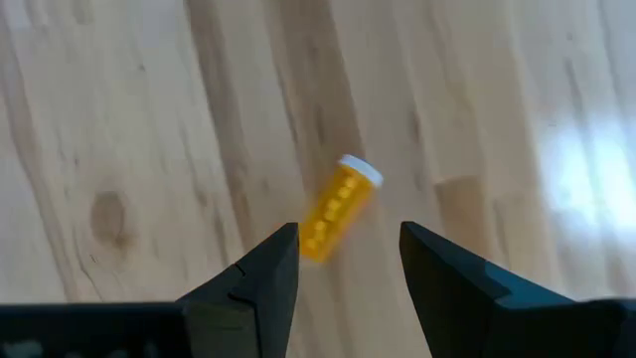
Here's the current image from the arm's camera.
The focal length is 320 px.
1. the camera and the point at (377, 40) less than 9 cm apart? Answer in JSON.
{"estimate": false}
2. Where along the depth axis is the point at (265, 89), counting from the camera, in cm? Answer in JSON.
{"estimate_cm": 19.4}
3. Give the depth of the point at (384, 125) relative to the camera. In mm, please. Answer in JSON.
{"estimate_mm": 212}
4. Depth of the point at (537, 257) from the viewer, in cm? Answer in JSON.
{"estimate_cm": 23.8}
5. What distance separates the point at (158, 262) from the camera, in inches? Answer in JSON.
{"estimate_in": 7.0}
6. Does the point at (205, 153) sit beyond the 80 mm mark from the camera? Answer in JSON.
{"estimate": true}
